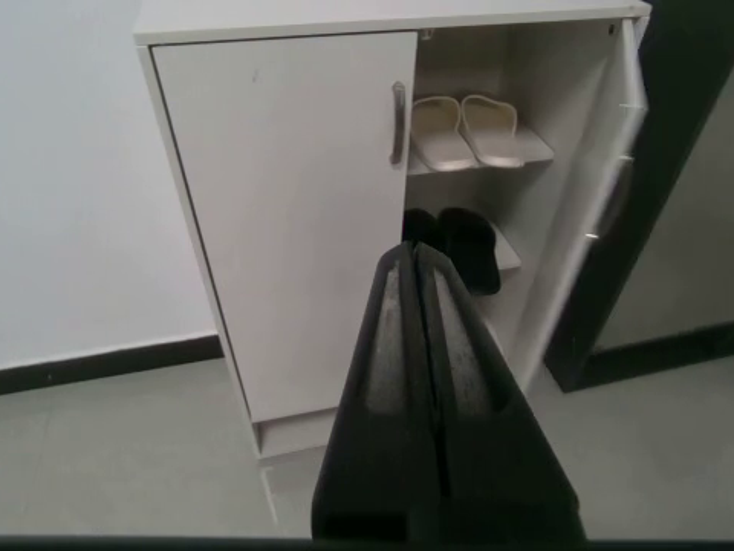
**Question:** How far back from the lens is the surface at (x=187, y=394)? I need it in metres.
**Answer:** 0.987 m

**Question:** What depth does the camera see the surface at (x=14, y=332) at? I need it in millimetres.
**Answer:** 892 mm

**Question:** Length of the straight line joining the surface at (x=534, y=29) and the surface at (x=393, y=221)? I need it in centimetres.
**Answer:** 34.3 cm

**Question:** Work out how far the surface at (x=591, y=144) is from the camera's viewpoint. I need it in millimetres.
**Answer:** 593 mm

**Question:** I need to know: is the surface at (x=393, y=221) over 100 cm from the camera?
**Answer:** nope

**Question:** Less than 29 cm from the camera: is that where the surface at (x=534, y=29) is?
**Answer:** nope

